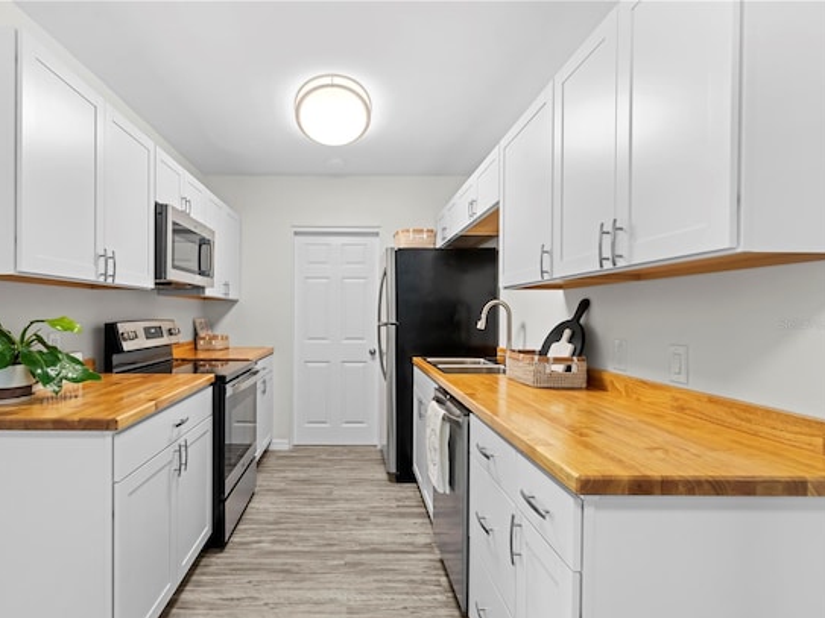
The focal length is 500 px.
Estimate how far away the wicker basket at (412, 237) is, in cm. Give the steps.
Edge pixels: (393, 237), (436, 237)
Real size ≈ 34.6 cm
Size in pixels = 436 - 393 = 43 px
Depth = focal length · real size / size in pixels = 500 · 34.6 / 43 = 402.3 cm
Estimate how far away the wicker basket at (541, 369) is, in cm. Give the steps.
Edge pixels: (504, 365), (587, 376)
Real size ≈ 36.9 cm
Size in pixels = √((587 - 504)² + (376 - 365)²) = 84 px
Depth = focal length · real size / size in pixels = 500 · 36.9 / 84 = 219.6 cm
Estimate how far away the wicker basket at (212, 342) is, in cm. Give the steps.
Edge pixels: (195, 342), (229, 342)
Real size ≈ 29.1 cm
Size in pixels = 229 - 195 = 34 px
Depth = focal length · real size / size in pixels = 500 · 29.1 / 34 = 427.9 cm
